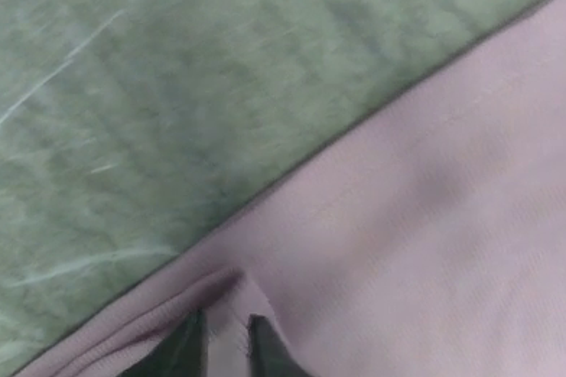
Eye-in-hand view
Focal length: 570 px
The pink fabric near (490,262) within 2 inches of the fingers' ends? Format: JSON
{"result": false}
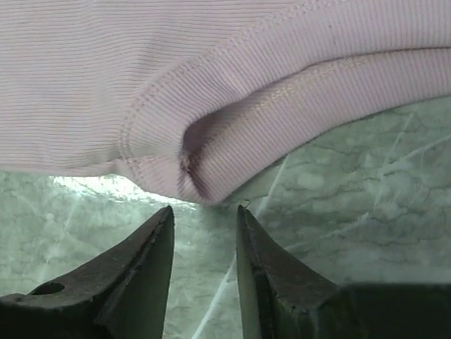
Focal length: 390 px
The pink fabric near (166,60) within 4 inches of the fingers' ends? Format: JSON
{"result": true}
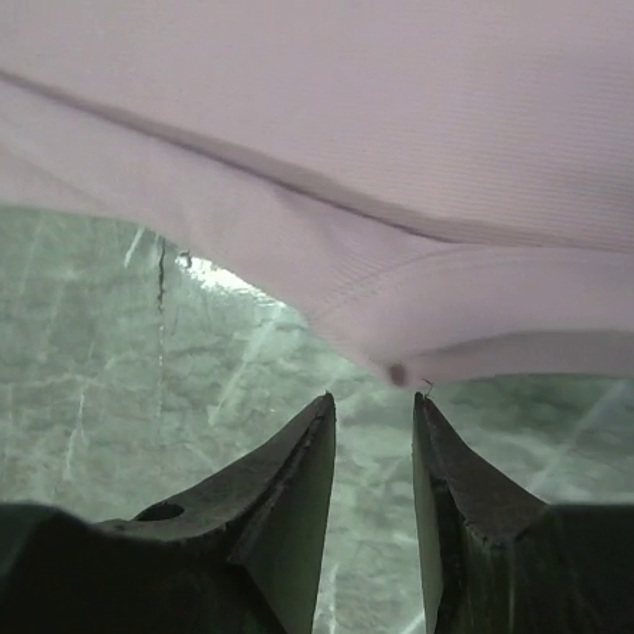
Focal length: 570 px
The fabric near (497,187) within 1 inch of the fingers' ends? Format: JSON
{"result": false}
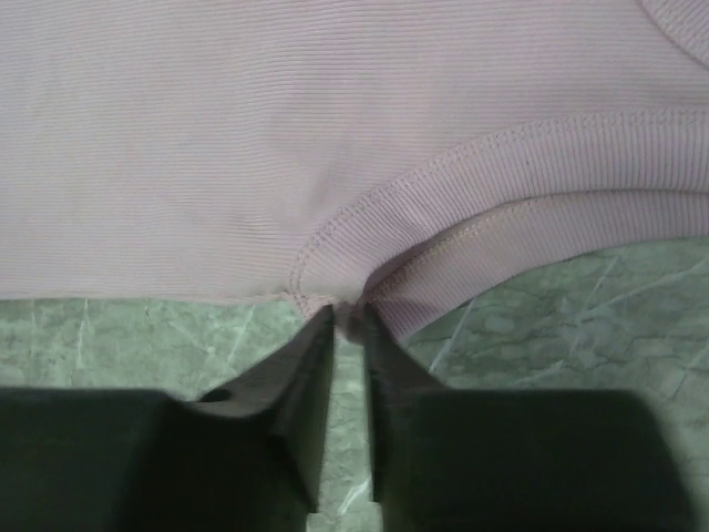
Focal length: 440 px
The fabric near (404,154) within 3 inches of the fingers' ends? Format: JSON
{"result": true}
